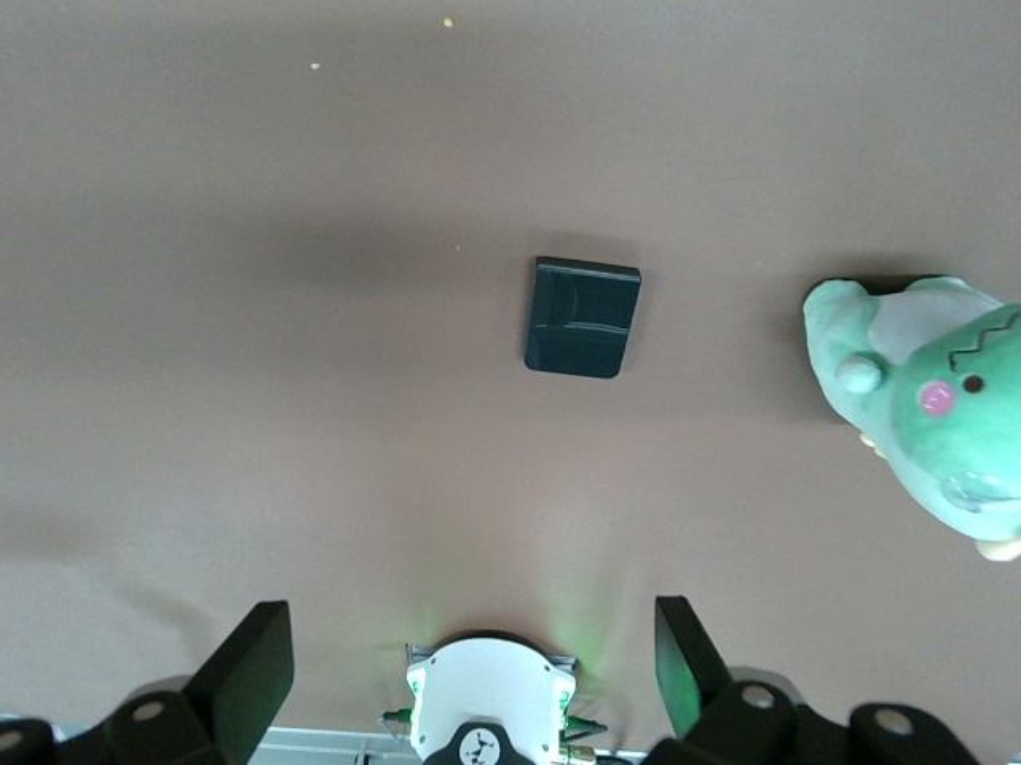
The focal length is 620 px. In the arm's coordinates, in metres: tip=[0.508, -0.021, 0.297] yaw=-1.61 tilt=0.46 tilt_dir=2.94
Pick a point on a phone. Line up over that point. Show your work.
Phone: pixel (584, 317)
Going straight down, the gripper lands at: (529, 236)
Error right in the image ≈ 0.040 m
Error up in the image ≈ -0.055 m
Image right, in the arm's axes = (cos(yaw), sin(yaw)) = (cos(-1.61), sin(-1.61)) = (-0.039, -0.999)
Image up, in the arm's axes = (-sin(yaw), cos(yaw)) = (0.999, -0.039)
Move = error right · image right + error up · image up = 0.040 · (-0.039, -0.999) + (-0.055) · (0.999, -0.039) = (-0.057, -0.038) m
New position = tip + move = (0.508, -0.021) + (-0.057, -0.038) = (0.451, -0.059) m
Length of the move = √((-0.057)² + (-0.038)²) = 0.069 m
Already lined up (within 0.02 m)? 0.069 ≥ 0.02, so no
